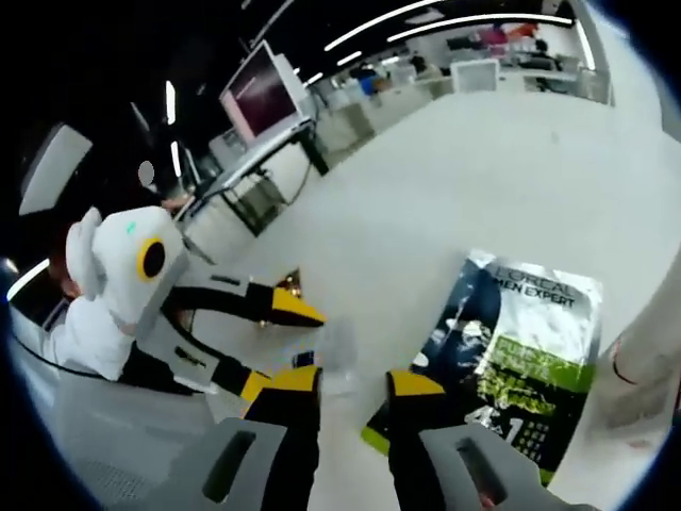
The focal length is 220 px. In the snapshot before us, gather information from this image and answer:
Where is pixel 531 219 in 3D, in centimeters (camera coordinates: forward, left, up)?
(15.5, -16.0, 4.2)

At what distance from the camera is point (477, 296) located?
0.450 feet

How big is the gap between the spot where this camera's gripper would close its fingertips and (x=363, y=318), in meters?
0.048

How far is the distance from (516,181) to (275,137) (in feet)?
1.518

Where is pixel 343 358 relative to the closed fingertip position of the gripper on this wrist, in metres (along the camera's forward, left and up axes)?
(0.029, 0.019, -0.012)

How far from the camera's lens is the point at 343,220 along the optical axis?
11.47 inches

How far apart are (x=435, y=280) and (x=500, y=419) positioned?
11.3 cm

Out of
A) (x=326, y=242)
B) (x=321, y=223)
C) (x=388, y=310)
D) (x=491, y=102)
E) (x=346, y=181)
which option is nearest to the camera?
(x=388, y=310)

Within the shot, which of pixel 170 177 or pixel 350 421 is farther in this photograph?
pixel 170 177

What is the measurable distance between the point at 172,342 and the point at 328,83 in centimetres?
455.3

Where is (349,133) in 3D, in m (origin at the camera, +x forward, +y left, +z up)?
(3.009, 0.072, 2.014)

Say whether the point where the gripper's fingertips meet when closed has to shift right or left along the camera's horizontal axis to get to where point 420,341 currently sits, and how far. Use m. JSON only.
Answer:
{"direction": "right", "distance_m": 0.033}

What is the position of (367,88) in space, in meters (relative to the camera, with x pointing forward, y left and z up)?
(2.141, -0.163, 2.177)

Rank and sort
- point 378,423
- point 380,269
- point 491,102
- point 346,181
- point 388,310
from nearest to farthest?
point 378,423 < point 388,310 < point 380,269 < point 346,181 < point 491,102

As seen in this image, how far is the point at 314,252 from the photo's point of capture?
0.888 feet

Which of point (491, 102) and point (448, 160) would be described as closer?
point (448, 160)

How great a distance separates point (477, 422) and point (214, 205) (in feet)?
5.974

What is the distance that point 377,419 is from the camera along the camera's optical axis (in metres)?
0.112

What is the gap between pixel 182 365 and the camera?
107 millimetres

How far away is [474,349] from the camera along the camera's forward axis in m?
0.115

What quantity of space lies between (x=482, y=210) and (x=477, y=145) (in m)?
0.183

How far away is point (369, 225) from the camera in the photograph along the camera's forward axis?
0.846 ft

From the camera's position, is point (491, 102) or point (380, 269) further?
point (491, 102)

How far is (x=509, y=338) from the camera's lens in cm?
10.8

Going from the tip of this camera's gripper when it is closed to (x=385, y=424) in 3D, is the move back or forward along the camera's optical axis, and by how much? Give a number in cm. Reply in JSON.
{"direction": "back", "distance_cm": 2.0}

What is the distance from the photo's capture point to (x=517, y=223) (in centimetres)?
16.1

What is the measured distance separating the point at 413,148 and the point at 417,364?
38.2 centimetres
